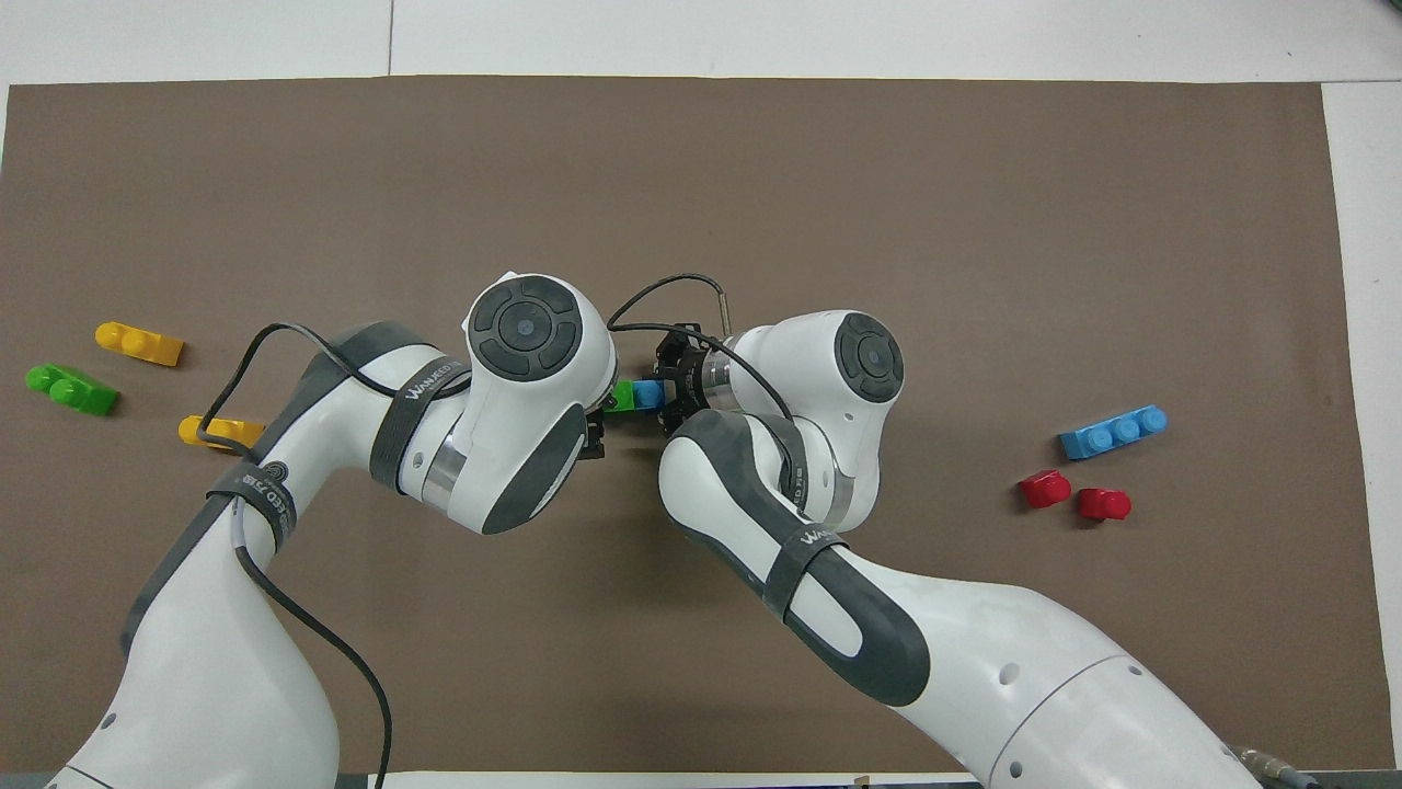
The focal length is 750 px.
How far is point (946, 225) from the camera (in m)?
0.885
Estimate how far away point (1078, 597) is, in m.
0.836
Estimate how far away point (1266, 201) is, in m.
0.882
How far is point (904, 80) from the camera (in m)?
0.901
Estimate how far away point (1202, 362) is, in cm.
86.3
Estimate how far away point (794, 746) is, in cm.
81.4
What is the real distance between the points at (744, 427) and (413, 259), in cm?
53.0
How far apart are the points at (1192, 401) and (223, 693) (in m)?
0.935
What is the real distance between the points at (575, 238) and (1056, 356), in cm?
57.3
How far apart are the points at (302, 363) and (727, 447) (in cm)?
58.8
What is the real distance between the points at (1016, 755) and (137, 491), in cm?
92.6
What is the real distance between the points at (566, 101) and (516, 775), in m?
0.767
